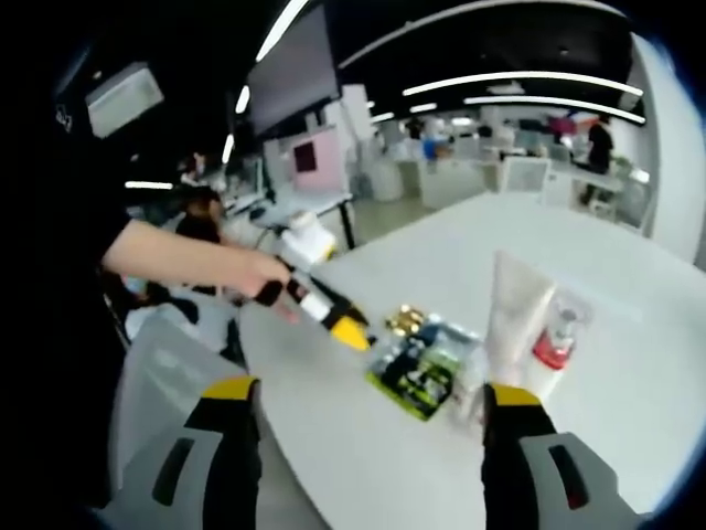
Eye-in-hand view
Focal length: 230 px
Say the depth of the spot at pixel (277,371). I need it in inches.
Estimated at 13.4 in.

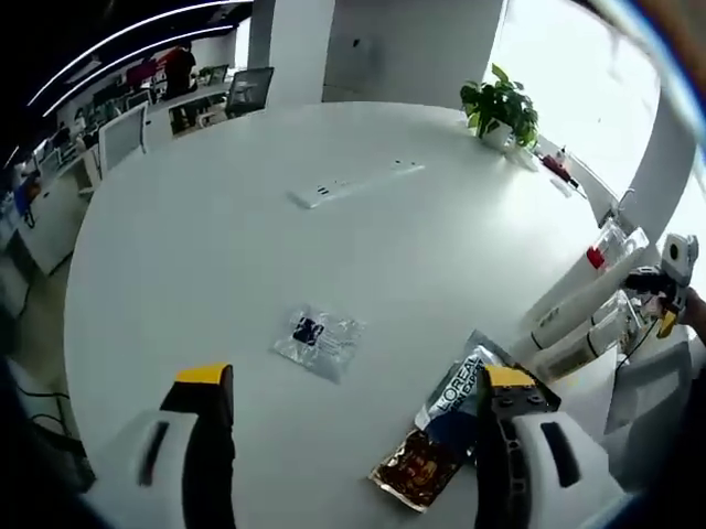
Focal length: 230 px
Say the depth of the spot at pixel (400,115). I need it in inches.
Estimated at 30.9 in.

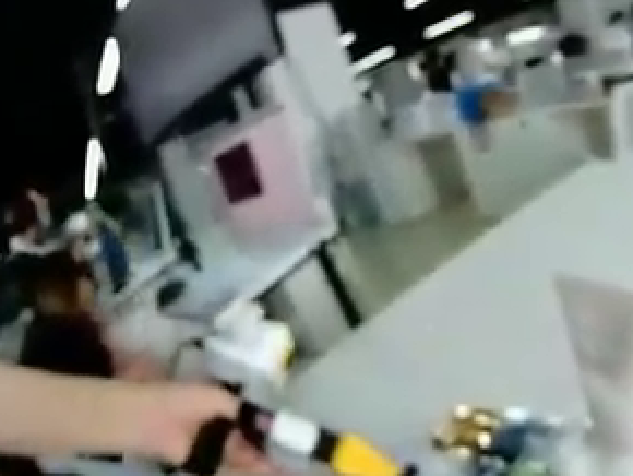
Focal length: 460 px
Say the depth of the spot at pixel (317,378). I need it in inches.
Estimated at 24.7 in.

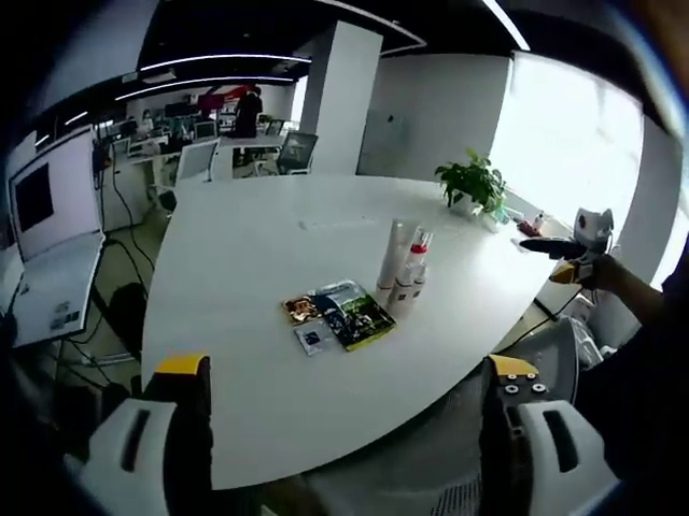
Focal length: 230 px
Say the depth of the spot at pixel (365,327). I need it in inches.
Estimated at 16.2 in.

